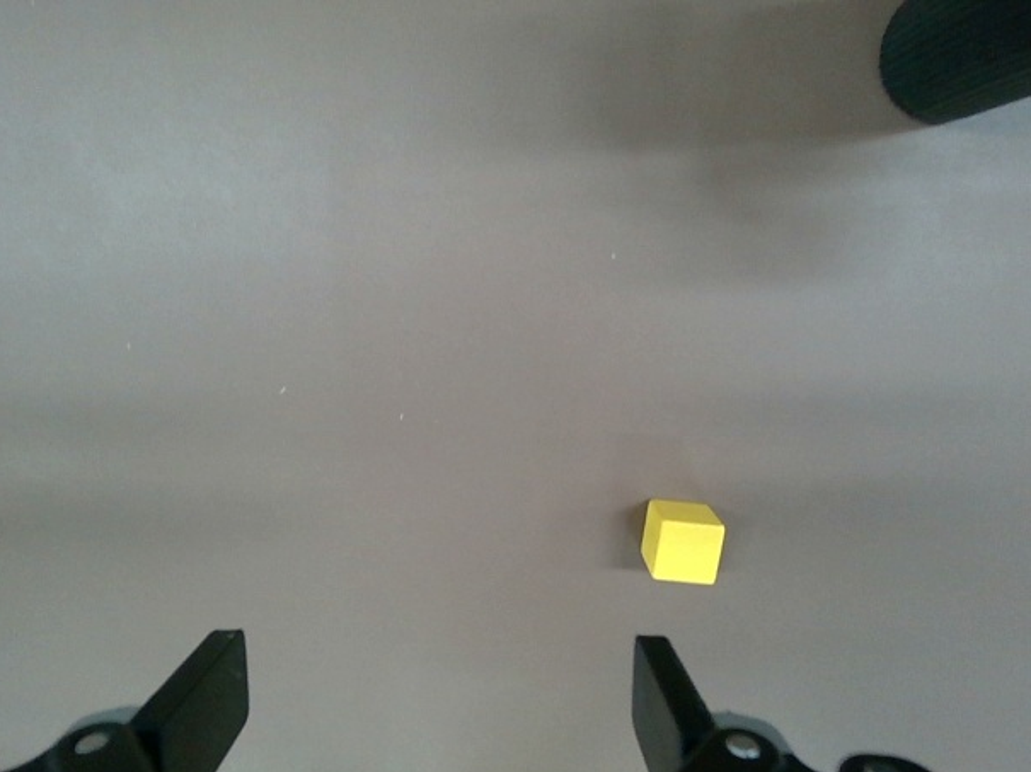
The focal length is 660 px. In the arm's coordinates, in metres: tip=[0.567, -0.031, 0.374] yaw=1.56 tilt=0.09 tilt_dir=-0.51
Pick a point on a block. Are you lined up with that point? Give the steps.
Block: pixel (680, 542)
Going straight down, the gripper lands at: (491, 395)
Offset right in the image: about 0.145 m
Offset up in the image: about -0.108 m
Image right, in the arm's axes = (cos(yaw), sin(yaw)) = (cos(1.56), sin(1.56)) = (0.011, 1.000)
Image up, in the arm's axes = (-sin(yaw), cos(yaw)) = (-1.000, 0.011)
Move = offset right * image right + offset up * image up = 0.145 * (0.011, 1.000) + (-0.108) * (-1.000, 0.011) = (0.110, 0.144) m
Target = tip + move = (0.567, -0.031) + (0.110, 0.144) = (0.677, 0.113) m
Distance to move = sqrt(0.110^2 + 0.144^2) = 0.181 m
Lined up (within 0.02 m)? 0.181 >= 0.02, so no
